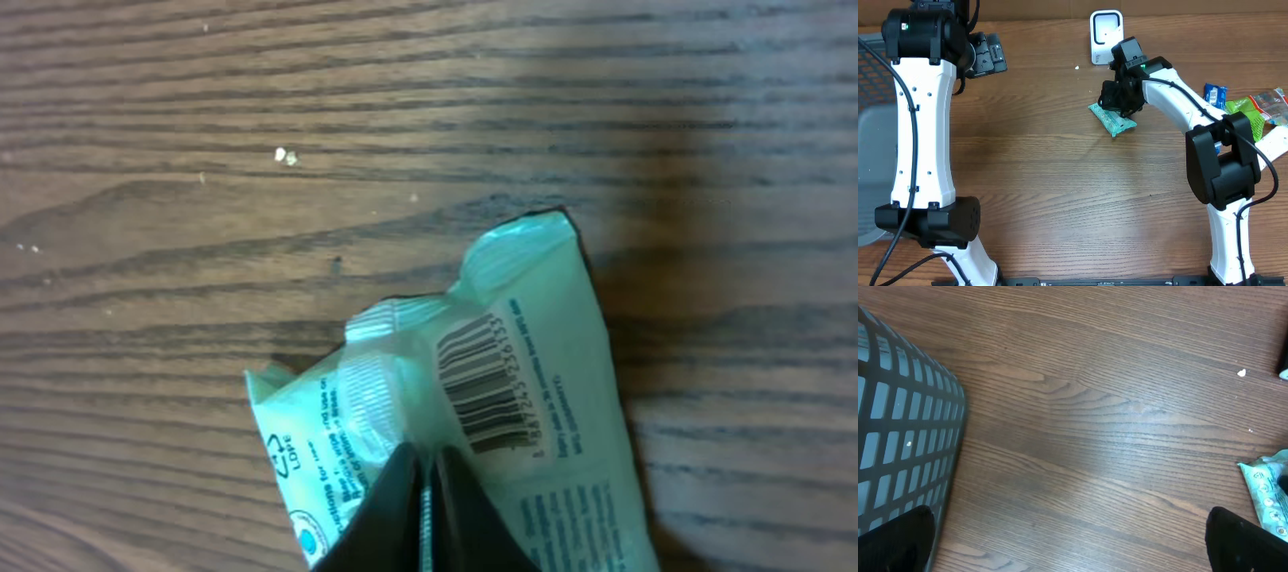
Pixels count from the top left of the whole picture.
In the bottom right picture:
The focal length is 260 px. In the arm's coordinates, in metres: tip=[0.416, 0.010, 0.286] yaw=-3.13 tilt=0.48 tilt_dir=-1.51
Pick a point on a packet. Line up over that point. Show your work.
Packet: pixel (1273, 501)
Going straight down, the gripper lands at: (1070, 456)
Error right in the picture ≈ 0.279 m
Error up in the picture ≈ -0.055 m
Picture right, in the arm's axes = (cos(yaw), sin(yaw)) = (cos(-3.13), sin(-3.13)) = (-1.000, -0.012)
Picture up, in the arm's axes = (-sin(yaw), cos(yaw)) = (0.012, -1.000)
Move = error right × picture right + error up × picture up = 0.279 × (-1.000, -0.012) + (-0.055) × (0.012, -1.000) = (-0.280, 0.052) m
Target = tip + move = (0.416, 0.010) + (-0.280, 0.052) = (0.136, 0.062) m
Distance to move = √((-0.280)² + 0.052²) = 0.285 m
Lined up before moving (within 0.02 m)? 0.285 ≥ 0.02, so no
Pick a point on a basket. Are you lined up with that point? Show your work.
Basket: pixel (892, 445)
Going straight down, the gripper lands at: (1070, 456)
Error right in the picture ≈ -0.154 m
Error up in the picture ≈ 0.021 m
Picture right, in the arm's axes = (cos(yaw), sin(yaw)) = (cos(-3.13), sin(-3.13)) = (-1.000, -0.012)
Picture up, in the arm's axes = (-sin(yaw), cos(yaw)) = (0.012, -1.000)
Move = error right × picture right + error up × picture up = -0.154 × (-1.000, -0.012) + 0.021 × (0.012, -1.000) = (0.154, -0.019) m
Target = tip + move = (0.416, 0.010) + (0.154, -0.019) = (0.570, -0.009) m
Distance to move = √(0.154² + (-0.019)²) = 0.155 m
Lined up (within 0.02 m)? 0.155 ≥ 0.02, so no
